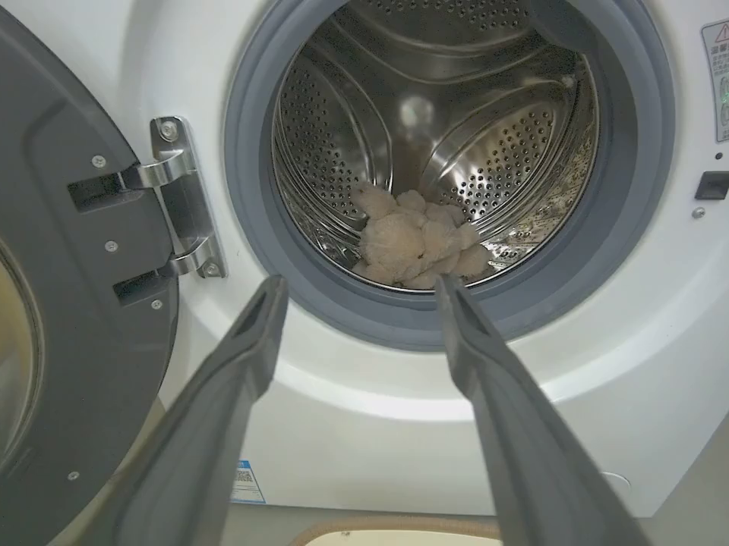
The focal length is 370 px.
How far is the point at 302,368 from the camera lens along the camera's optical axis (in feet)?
1.335

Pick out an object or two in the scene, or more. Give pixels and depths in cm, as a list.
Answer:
- plush toy (414, 246): 52.7 cm

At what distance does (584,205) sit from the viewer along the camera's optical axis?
333 mm

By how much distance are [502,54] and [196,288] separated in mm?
513

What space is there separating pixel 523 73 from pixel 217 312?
527mm

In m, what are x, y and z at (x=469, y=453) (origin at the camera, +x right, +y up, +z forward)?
(0.119, -0.206, 0.425)

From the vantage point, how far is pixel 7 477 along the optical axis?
10.30 inches

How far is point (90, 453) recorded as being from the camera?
0.300 m

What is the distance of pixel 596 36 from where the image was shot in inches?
9.27

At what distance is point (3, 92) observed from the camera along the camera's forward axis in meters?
0.193

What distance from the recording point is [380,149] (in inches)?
22.55

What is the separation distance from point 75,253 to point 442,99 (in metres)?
0.514

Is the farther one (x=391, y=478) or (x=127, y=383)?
(x=391, y=478)

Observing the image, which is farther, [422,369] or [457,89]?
[457,89]

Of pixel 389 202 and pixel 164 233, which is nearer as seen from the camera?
pixel 164 233

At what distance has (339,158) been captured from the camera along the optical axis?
22.13 inches

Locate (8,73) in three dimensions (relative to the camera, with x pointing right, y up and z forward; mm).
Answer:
(-194, 109, 191)

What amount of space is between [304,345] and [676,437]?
0.412m
